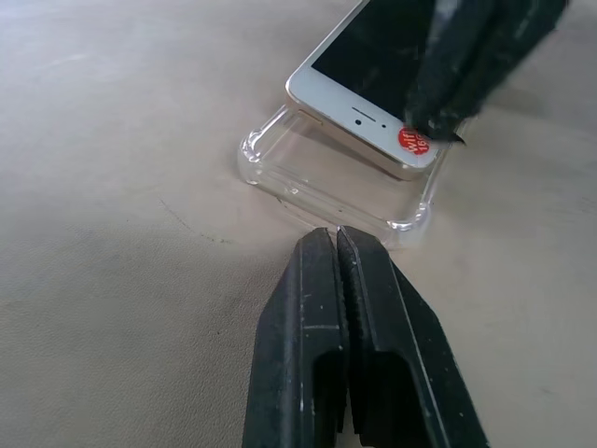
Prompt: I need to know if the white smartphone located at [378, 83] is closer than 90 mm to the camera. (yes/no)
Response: No

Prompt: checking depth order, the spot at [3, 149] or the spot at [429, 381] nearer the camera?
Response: The spot at [429, 381]

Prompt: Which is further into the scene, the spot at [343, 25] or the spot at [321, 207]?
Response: The spot at [343, 25]

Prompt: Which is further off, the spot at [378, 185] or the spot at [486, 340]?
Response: The spot at [378, 185]

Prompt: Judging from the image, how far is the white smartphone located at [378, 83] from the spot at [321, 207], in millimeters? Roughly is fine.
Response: 48 mm

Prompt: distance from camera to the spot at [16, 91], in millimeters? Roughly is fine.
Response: 123 mm

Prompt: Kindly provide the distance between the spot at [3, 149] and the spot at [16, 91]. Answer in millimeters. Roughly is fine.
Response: 27 mm

